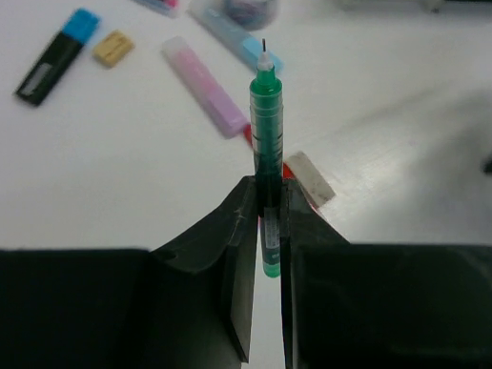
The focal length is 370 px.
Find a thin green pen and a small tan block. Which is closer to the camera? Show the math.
Thin green pen: pixel (268, 126), depth ≈ 11.6 cm
Small tan block: pixel (114, 50), depth ≈ 35.7 cm
Compare the depths: 11.6 < 35.7
Closer: thin green pen
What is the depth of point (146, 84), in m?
0.36
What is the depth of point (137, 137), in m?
0.34
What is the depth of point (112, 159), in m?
0.33
